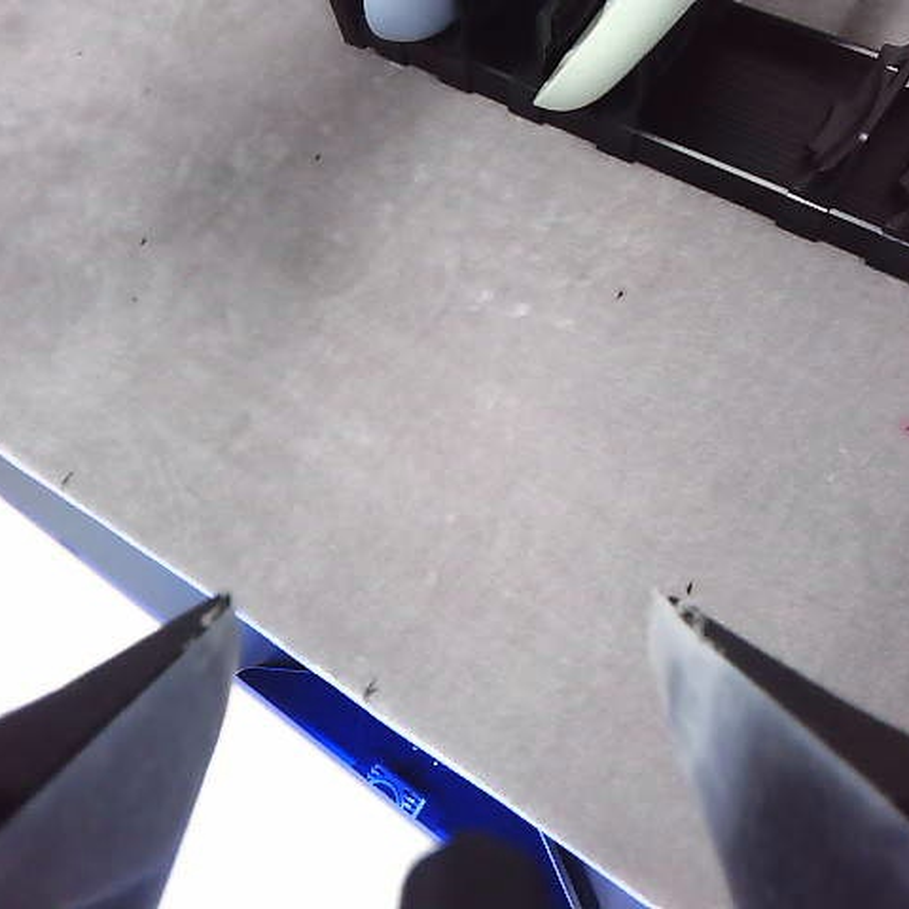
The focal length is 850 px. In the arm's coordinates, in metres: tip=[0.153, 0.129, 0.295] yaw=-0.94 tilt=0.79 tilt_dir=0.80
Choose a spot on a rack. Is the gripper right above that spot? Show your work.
Rack: at (788, 114)
Going straight down, the gripper lands at: (554, 752)
Error right in the image ≈ 0.141 m
Error up in the image ≈ 0.338 m
Image right, in the arm's axes = (cos(yaw), sin(yaw)) = (cos(-0.94), sin(-0.94)) = (0.590, -0.808)
Image up, in the arm's axes = (-sin(yaw), cos(yaw)) = (0.808, 0.590)
Move = error right × image right + error up × image up = 0.141 × (0.590, -0.808) + 0.338 × (0.808, 0.590) = (0.356, 0.085) m
Target = tip + move = (0.153, 0.129) + (0.356, 0.085) = (0.509, 0.214) m
Length of the move = √(0.356² + 0.085²) = 0.366 m
Lined up (within 0.02 m)? 0.366 ≥ 0.02, so no
